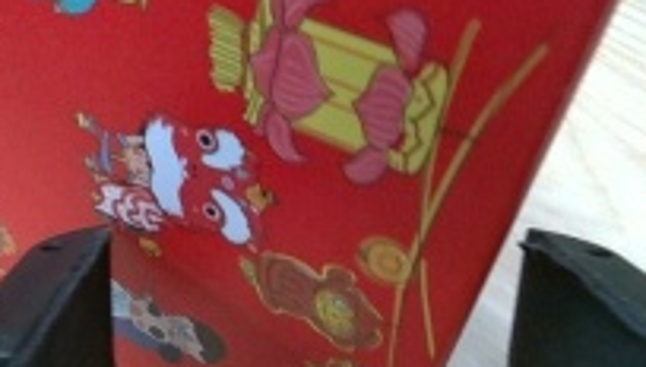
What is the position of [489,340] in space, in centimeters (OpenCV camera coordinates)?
(3.4, 3.3, 14.6)

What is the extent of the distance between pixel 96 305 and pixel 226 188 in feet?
0.072

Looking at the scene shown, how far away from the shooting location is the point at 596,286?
0.255 ft

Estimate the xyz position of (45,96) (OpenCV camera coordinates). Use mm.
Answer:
(-34, -11, 83)

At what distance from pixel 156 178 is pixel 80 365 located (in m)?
0.023

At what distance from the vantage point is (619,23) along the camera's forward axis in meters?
0.221

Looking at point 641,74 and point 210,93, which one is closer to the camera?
point 210,93

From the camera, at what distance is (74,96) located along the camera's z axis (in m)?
0.080

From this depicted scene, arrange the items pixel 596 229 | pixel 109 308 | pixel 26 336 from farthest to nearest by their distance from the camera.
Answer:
pixel 596 229
pixel 109 308
pixel 26 336

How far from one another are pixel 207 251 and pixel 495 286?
0.277ft

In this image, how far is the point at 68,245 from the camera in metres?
0.082

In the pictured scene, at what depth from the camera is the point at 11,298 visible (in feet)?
0.227

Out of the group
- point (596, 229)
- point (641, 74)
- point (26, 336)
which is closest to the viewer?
point (26, 336)

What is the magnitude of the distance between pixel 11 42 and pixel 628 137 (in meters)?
0.159

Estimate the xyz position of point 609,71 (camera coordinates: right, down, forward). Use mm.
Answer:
(80, -31, 206)

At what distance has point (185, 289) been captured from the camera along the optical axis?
90 mm

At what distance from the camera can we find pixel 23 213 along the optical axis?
0.099 m

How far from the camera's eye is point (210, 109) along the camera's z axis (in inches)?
2.80

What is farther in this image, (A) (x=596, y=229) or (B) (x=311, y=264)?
(A) (x=596, y=229)

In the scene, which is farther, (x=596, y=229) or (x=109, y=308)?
(x=596, y=229)

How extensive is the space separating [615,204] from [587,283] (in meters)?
0.103

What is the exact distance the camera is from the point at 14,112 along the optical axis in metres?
0.087

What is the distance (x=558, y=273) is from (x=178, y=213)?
0.045 metres
